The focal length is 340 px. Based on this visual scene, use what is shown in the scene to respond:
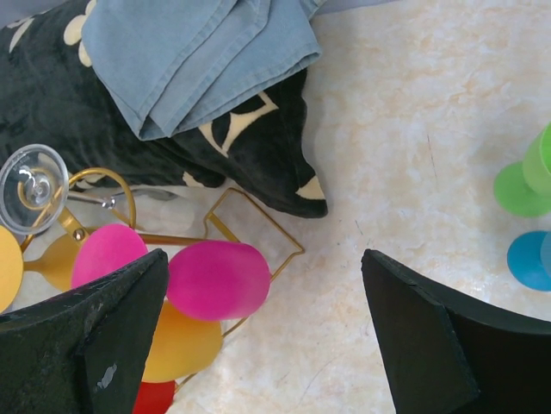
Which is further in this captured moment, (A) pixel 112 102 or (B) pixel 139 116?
(A) pixel 112 102

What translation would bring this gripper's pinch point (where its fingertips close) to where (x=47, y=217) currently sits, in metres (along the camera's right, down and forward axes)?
(-0.167, -0.014, 0.102)

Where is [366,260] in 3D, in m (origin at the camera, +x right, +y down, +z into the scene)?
(0.039, 0.022, 0.145)

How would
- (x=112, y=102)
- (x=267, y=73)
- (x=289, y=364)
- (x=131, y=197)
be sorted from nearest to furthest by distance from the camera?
(x=131, y=197) → (x=267, y=73) → (x=112, y=102) → (x=289, y=364)

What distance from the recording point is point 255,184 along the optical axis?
50.4 cm

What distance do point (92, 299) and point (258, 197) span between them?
0.456m

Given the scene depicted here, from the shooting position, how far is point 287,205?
19.99 inches

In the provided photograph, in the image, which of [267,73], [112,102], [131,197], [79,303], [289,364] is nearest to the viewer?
[79,303]

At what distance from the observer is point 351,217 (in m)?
0.511

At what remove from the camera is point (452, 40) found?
502 millimetres

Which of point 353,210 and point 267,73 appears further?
point 353,210

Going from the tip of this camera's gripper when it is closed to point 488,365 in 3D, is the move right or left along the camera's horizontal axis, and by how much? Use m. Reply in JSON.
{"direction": "right", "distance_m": 0.045}

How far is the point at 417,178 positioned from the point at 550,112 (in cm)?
18.6

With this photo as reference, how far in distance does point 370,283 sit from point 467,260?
1.256 ft

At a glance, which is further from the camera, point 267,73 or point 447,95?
point 447,95

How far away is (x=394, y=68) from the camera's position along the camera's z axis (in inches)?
20.66

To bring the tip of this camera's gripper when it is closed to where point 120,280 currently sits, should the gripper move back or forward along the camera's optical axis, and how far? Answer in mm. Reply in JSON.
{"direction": "back", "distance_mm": 46}

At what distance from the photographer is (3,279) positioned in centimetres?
25.6

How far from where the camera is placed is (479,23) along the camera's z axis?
493 millimetres

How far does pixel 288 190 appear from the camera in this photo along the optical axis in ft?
1.585

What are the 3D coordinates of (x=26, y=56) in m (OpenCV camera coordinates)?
(-0.379, -0.233, 0.507)

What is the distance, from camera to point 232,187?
58.2 cm

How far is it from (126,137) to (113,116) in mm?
34

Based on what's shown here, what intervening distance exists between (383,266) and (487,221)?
0.409 meters

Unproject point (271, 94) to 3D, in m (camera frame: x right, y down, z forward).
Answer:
(-0.005, -0.156, 0.457)

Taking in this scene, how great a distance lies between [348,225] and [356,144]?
0.419ft

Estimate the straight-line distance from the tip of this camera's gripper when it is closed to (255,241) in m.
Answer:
0.411
